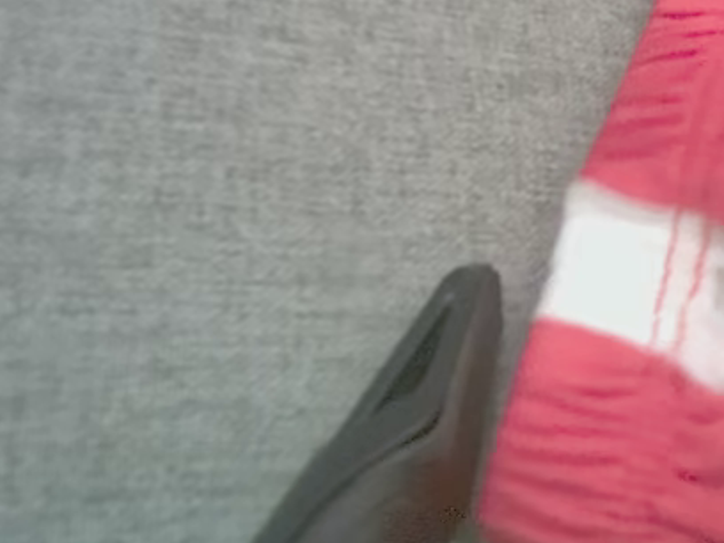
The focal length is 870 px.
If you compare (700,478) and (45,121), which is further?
(45,121)

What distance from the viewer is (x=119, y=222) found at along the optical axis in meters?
0.106

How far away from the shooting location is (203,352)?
0.336 feet

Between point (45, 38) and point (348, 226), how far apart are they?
0.131ft

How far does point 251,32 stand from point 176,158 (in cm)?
2.0

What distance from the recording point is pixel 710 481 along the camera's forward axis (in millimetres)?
86

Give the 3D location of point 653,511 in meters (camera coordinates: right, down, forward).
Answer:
(0.029, 0.025, 0.086)

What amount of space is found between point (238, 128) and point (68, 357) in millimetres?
31

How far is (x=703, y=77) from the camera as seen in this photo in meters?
0.109

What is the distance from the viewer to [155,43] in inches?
4.52

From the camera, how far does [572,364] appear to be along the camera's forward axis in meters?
0.093

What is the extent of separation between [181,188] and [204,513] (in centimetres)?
3.6

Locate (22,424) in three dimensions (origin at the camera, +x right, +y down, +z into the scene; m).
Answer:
(-0.031, 0.014, 0.098)

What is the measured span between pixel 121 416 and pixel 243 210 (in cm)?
2.5

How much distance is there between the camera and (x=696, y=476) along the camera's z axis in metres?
0.086

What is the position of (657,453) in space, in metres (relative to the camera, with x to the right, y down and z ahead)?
(0.030, 0.019, 0.088)

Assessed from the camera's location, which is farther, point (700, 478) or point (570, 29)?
point (570, 29)

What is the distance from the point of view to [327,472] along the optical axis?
8.1 cm

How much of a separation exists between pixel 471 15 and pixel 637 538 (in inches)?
2.94

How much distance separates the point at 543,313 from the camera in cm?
9.8

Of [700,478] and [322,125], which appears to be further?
[322,125]
